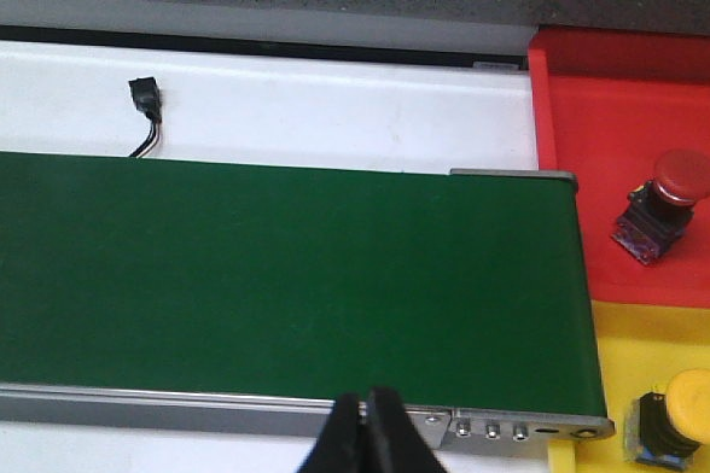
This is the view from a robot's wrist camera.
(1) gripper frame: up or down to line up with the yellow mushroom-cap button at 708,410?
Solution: down
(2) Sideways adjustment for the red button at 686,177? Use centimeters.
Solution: right: 18.6
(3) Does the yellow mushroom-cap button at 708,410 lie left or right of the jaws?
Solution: right
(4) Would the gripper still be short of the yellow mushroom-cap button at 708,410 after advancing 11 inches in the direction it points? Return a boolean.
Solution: false
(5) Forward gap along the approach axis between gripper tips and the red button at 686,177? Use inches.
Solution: 10.0
